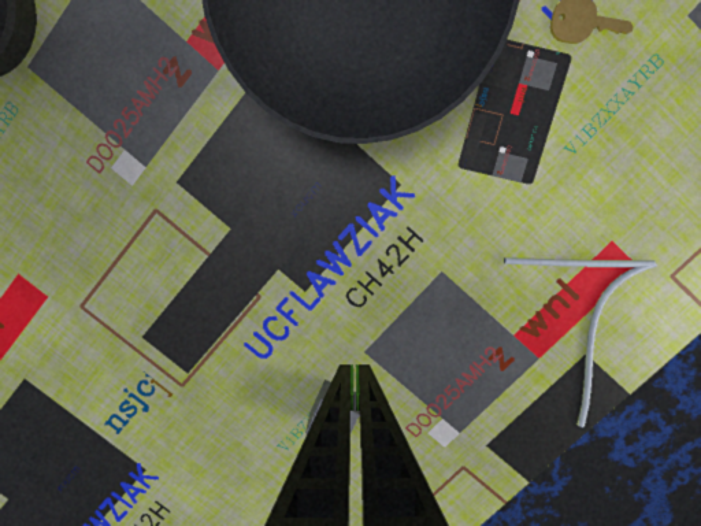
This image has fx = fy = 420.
[request] Estimate the distance from the camera to the card at (515, 113). In mm, please.
[reply] 281mm.
[request] Estimate the true distance between point (666, 129) and the card at (515, 113). In mm, please.
[reply] 102mm.
[request] How far off is the key at (582, 21) from whoever took this picture? In mm, please.
[reply] 266mm.
[request] please estimate depth for point (419, 7)
In mm, please.
[reply] 267mm.
[request] closer to camera: point (405, 23) or point (211, 356)?
[reply] Point (405, 23).
[request] Is point (666, 129) at less than 400mm from the camera?
[reply] Yes.
[request] Looking at this photo, what's the depth of point (92, 425)? In mm, please.
[reply] 339mm.
